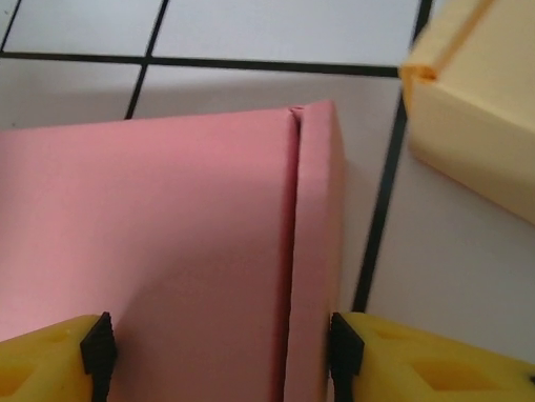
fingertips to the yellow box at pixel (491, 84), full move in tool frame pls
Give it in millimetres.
47 mm right, 55 mm up, 5 mm forward.
